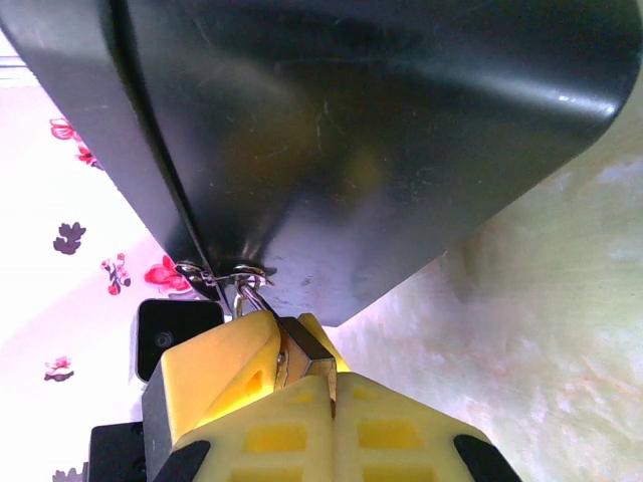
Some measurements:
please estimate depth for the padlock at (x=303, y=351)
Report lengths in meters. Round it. ~0.10 meters
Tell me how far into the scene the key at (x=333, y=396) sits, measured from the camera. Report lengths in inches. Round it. ~3 inches
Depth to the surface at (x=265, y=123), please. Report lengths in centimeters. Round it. ~7 centimeters
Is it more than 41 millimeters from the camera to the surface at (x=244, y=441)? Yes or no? yes
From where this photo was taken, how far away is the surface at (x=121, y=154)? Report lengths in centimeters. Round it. ~8 centimeters
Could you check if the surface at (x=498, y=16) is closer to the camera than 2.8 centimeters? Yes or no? no
